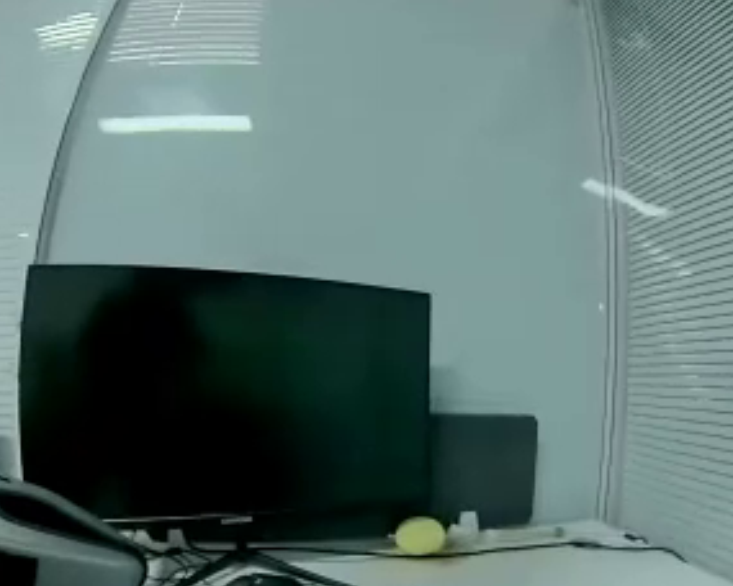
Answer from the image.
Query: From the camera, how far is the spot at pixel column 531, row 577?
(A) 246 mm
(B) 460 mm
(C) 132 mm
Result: (B) 460 mm
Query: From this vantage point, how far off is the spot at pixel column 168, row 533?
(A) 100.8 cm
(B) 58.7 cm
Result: (B) 58.7 cm
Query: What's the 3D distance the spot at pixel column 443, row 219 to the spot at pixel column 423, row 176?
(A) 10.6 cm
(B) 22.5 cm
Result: (A) 10.6 cm
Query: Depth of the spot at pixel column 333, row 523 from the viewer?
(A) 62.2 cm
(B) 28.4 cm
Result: (A) 62.2 cm
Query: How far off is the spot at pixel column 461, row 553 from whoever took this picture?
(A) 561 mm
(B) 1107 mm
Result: (A) 561 mm
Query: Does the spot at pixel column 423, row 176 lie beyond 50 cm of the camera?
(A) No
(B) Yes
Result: (B) Yes
